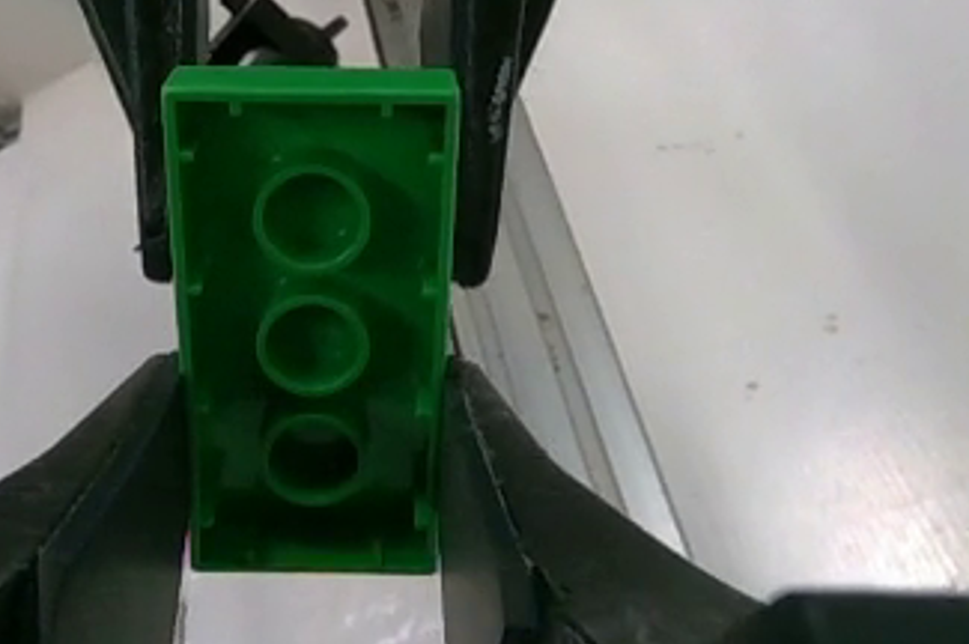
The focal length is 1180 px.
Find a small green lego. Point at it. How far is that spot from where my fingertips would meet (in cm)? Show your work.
Where the fingertips would meet: at (313, 387), depth ~ 14.9 cm
Small green lego: at (311, 177), depth ~ 13.0 cm
Forward = object depth - fingertip depth = 13.0 - 14.9 = -1.9 cm
Right of the fingertips ~ 0.0 cm
Down from the fingertips ~ -2.6 cm
Total distance = sqrt(forward**2 + right**2 + down**2) = sqrt((-1.9)**2 + 0.0**2 + (-2.6)**2) = 3.2 cm
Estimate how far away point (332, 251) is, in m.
0.13
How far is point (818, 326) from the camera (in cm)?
46.2
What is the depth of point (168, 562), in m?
0.13
